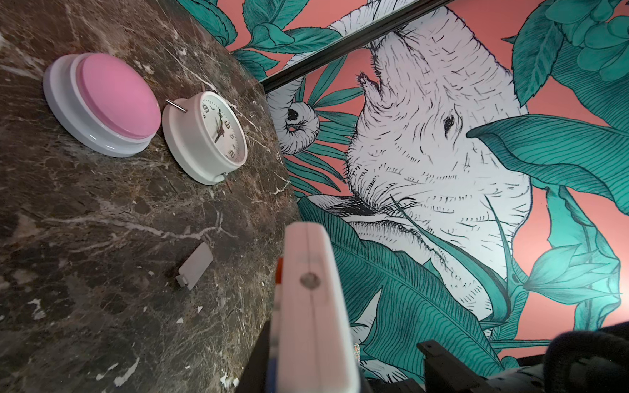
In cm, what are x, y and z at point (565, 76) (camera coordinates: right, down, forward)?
(61.7, -27.5, 63.1)

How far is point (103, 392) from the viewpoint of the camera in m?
0.159

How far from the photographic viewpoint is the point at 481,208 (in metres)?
0.678

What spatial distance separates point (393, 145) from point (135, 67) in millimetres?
636

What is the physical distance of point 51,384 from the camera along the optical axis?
136mm

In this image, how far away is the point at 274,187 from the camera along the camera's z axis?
0.581 m

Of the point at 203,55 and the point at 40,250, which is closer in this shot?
the point at 40,250

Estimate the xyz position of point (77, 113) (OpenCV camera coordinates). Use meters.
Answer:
(-0.186, -0.061, 0.176)

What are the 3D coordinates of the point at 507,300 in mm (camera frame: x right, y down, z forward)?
(510, 257, 673)

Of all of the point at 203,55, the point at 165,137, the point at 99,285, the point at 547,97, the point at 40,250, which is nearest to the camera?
the point at 40,250

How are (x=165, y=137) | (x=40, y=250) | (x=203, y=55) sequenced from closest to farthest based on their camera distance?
(x=40, y=250)
(x=165, y=137)
(x=203, y=55)

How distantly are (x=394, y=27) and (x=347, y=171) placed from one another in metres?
0.411

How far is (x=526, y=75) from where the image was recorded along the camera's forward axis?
0.650 metres

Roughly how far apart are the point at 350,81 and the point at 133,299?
74.3 centimetres

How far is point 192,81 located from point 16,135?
0.851 ft

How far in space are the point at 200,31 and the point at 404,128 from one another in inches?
22.11

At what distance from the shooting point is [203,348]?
0.251m

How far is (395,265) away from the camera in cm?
73.1

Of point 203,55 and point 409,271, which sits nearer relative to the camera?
point 203,55

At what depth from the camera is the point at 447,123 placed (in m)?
0.694

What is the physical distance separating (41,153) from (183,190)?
132 mm

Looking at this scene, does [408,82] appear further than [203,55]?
Yes

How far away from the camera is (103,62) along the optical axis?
193 millimetres
